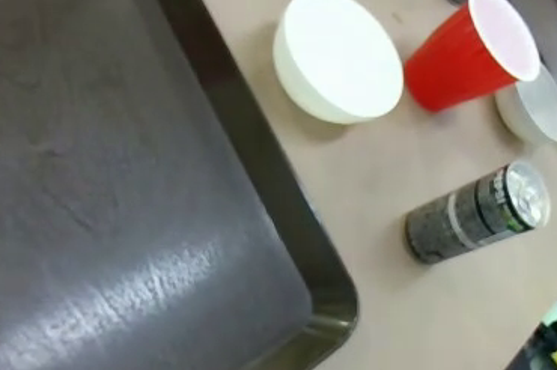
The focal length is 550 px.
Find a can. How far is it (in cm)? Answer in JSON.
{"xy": [506, 203], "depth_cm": 36.6}
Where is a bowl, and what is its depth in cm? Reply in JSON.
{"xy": [336, 54], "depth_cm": 39.9}
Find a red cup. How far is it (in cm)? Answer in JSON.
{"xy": [483, 50], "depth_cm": 43.2}
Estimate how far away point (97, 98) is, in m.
0.321
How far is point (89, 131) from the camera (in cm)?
31.2
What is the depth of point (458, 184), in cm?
52.2
